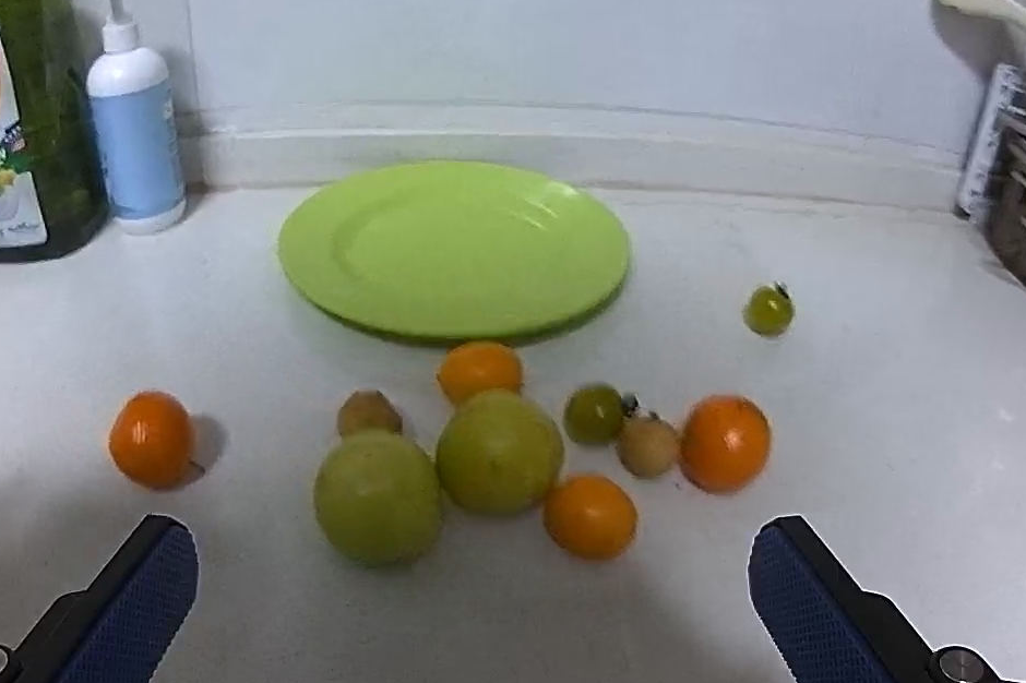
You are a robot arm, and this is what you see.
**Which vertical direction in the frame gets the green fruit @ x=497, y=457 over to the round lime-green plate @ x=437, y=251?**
up

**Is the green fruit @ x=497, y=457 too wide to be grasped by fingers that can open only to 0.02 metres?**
yep

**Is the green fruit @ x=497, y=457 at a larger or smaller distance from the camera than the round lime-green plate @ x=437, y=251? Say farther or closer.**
closer

